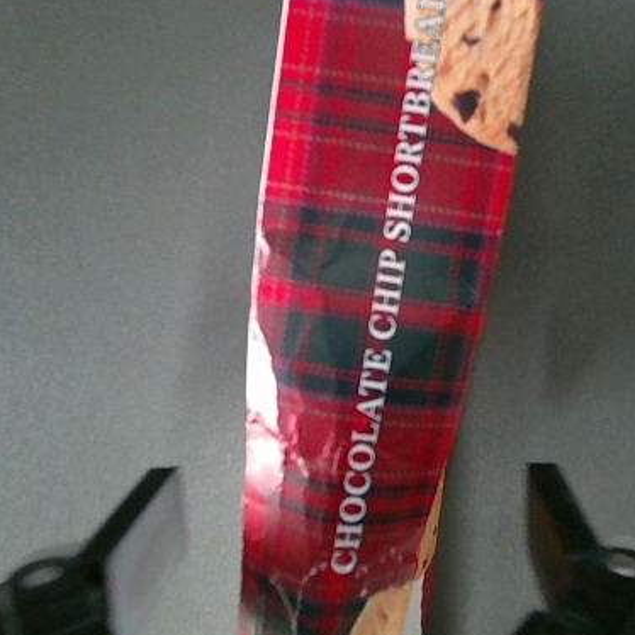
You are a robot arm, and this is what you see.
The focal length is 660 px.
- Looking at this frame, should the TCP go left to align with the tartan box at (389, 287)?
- Nope
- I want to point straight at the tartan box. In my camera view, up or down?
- Up
